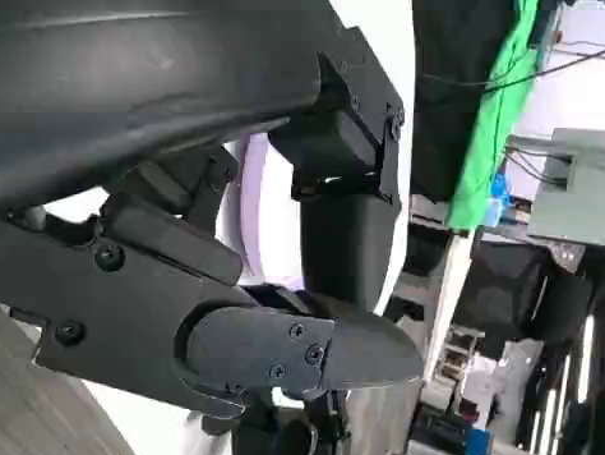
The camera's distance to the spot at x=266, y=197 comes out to 0.32m.
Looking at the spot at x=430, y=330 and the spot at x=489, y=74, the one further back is the spot at x=430, y=330.
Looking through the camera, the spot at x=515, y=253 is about 2.06m away.
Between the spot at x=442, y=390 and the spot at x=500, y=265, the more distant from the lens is the spot at x=442, y=390.
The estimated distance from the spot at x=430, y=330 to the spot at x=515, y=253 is 0.83m.
